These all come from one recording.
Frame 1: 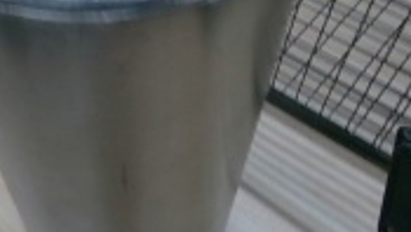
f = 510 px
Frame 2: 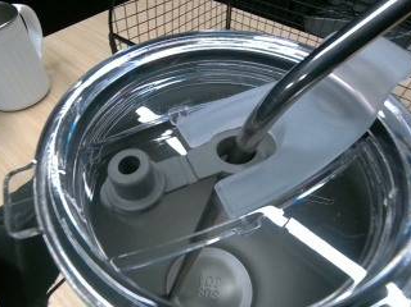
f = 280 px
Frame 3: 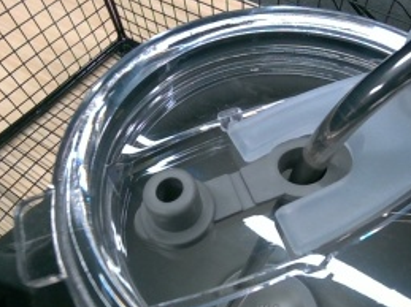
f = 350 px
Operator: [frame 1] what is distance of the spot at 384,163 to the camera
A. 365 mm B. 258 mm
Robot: B. 258 mm
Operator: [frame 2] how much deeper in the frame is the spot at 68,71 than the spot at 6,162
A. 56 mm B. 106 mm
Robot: B. 106 mm
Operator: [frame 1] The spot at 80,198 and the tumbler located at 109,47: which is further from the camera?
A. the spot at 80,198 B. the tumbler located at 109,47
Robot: A. the spot at 80,198
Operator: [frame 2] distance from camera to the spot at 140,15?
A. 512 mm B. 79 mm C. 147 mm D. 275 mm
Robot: A. 512 mm
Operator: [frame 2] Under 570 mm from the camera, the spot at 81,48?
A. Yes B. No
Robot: A. Yes
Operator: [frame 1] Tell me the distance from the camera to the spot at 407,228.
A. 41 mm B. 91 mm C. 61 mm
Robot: B. 91 mm
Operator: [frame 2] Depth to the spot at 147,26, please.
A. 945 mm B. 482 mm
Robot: B. 482 mm
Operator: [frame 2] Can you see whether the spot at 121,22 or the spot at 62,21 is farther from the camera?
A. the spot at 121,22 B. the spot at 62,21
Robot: B. the spot at 62,21
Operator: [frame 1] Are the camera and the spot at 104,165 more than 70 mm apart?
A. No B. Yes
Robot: B. Yes
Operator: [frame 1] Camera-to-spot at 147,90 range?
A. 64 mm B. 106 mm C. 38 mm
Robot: B. 106 mm
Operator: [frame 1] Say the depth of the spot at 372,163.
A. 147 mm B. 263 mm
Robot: B. 263 mm
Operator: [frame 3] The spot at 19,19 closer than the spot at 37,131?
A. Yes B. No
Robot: B. No
